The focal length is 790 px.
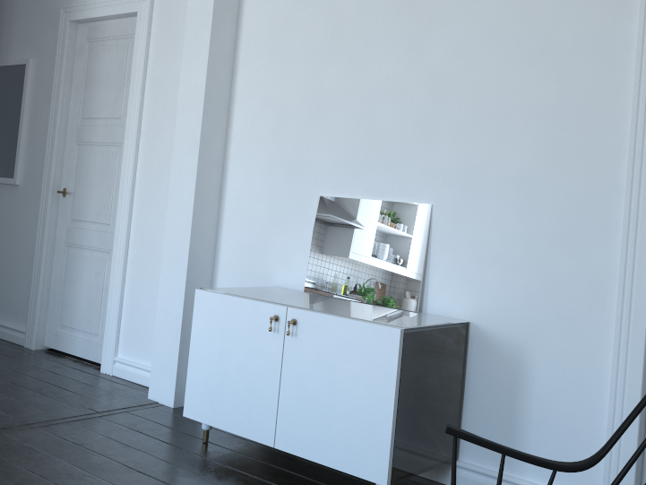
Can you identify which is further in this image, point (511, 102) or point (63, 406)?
point (63, 406)

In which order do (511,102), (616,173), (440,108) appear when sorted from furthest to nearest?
(440,108) > (511,102) > (616,173)

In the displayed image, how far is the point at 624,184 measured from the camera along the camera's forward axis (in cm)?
311

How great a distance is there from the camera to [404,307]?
3706 mm

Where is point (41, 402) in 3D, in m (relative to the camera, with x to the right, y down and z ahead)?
(-1.51, 0.85, 4.37)

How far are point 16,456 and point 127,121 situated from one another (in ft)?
7.73

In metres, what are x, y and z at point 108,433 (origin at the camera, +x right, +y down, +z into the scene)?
(-1.03, 0.92, 3.94)

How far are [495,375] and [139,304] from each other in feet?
8.11

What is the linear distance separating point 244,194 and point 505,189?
162 centimetres

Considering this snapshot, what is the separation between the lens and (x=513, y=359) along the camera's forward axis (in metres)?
3.40

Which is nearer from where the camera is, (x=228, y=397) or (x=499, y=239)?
(x=499, y=239)

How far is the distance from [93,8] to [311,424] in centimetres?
351

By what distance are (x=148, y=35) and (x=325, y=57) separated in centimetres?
152

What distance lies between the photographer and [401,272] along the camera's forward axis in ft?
12.3

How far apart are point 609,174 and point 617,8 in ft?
2.25

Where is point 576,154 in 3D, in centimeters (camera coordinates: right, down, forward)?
(106, -37, 324)

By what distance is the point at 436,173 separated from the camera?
3670 mm

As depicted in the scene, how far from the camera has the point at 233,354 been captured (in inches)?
145

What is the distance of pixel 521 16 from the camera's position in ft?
11.2

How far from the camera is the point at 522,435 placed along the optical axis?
337 cm

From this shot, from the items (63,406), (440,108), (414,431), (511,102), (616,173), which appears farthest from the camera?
(414,431)

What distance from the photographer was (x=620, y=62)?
313 centimetres

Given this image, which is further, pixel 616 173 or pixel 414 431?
pixel 414 431
